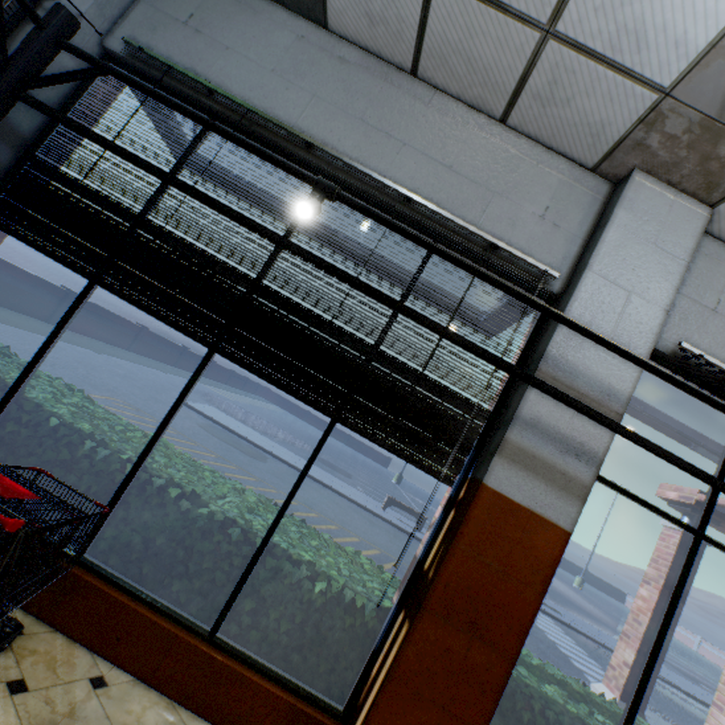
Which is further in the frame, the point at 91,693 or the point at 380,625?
the point at 380,625

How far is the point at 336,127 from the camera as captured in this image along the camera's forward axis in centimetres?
354

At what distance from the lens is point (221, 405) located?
22.1 m

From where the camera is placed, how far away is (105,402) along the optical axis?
9811mm

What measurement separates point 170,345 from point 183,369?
3973 mm

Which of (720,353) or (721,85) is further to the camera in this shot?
(720,353)

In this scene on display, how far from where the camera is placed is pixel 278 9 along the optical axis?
370 cm

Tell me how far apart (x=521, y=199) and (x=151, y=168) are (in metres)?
2.79

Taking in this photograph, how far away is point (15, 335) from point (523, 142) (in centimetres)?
1322

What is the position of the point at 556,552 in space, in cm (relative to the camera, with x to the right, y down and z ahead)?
(131, 128, 285)

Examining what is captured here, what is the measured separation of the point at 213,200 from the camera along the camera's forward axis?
258cm

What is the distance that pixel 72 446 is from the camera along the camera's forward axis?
3.29 metres

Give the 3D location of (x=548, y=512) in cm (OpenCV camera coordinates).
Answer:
(127, 102, 289)

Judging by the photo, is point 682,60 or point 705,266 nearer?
point 682,60

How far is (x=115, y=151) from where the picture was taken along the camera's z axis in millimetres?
2609

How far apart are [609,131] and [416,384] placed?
2433 millimetres

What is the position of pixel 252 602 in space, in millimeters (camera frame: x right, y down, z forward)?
(-808, 1762, 3174)

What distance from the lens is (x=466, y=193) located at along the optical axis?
3492 mm

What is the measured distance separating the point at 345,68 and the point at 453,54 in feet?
3.10

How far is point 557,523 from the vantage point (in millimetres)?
2876

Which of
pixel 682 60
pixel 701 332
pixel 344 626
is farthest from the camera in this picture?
pixel 701 332

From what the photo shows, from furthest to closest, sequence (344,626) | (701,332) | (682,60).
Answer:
(701,332)
(344,626)
(682,60)

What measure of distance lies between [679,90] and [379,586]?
419 cm
